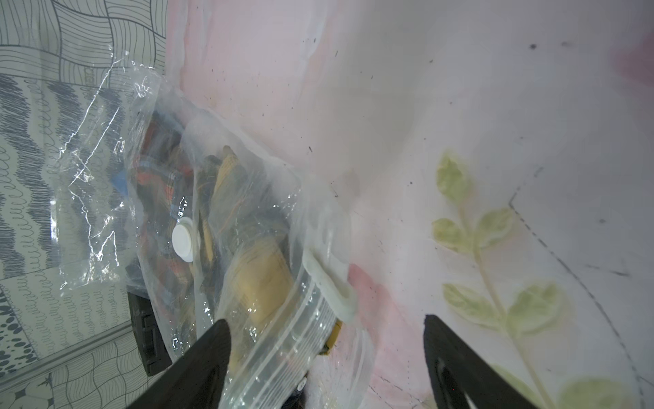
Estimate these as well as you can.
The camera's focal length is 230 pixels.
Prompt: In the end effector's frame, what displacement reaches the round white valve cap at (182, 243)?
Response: 0.182 m to the left, 0.088 m down and 0.175 m forward

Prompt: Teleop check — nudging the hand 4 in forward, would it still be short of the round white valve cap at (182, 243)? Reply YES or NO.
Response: YES

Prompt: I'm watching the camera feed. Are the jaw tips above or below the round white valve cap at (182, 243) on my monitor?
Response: below

